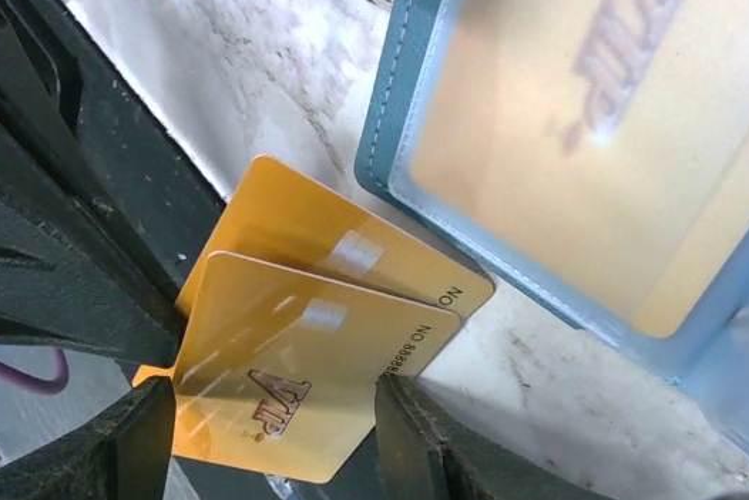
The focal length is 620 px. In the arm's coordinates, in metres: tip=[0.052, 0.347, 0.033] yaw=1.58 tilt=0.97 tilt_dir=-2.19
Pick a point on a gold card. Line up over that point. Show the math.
Gold card: at (641, 86)
Spot straight below the gripper: (276, 388)
Offset right in the picture ≈ 0.068 m
Offset up in the picture ≈ 0.069 m
Picture right, in the arm's axes = (cos(yaw), sin(yaw)) = (cos(1.58), sin(1.58)) = (-0.009, 1.000)
Picture up, in the arm's axes = (-sin(yaw), cos(yaw)) = (-1.000, -0.009)
Move = offset right × picture right + offset up × picture up = 0.068 × (-0.009, 1.000) + 0.069 × (-1.000, -0.009) = (-0.070, 0.067) m
New position = tip + move = (0.052, 0.347) + (-0.070, 0.067) = (-0.018, 0.414) m
Length of the move = √((-0.070)² + 0.067²) = 0.097 m
Lined up to begin with (within 0.02 m)? 0.097 ≥ 0.02, so no
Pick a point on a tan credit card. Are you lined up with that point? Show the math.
Tan credit card: at (294, 339)
Spot straight below the gripper: (276, 388)
Offset right in the picture ≈ 0.011 m
Offset up in the picture ≈ 0.018 m
Picture right, in the arm's axes = (cos(yaw), sin(yaw)) = (cos(1.58), sin(1.58)) = (-0.009, 1.000)
Picture up, in the arm's axes = (-sin(yaw), cos(yaw)) = (-1.000, -0.009)
Move = offset right × picture right + offset up × picture up = 0.011 × (-0.009, 1.000) + 0.018 × (-1.000, -0.009) = (-0.018, 0.011) m
New position = tip + move = (0.052, 0.347) + (-0.018, 0.011) = (0.034, 0.358) m
Length of the move = √((-0.018)² + 0.011²) = 0.021 m
Lined up (within 0.02 m)? 0.021 ≥ 0.02, so no
